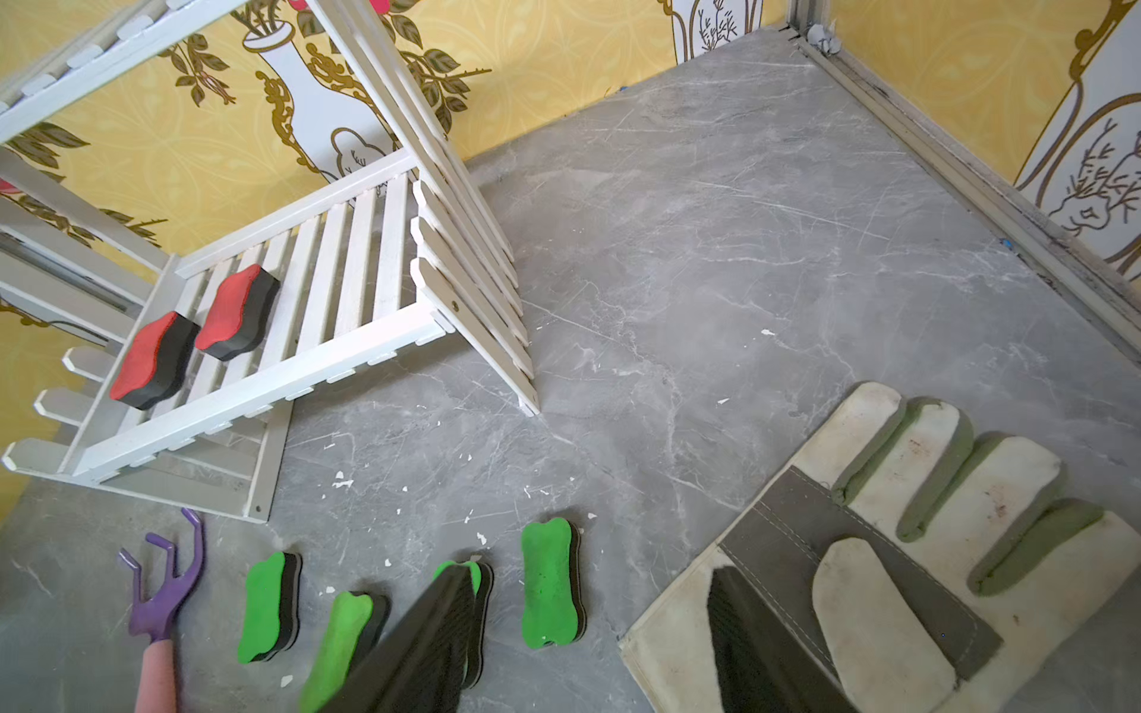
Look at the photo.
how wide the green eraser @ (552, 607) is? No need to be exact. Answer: 36 mm
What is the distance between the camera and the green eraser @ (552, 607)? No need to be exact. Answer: 259 mm
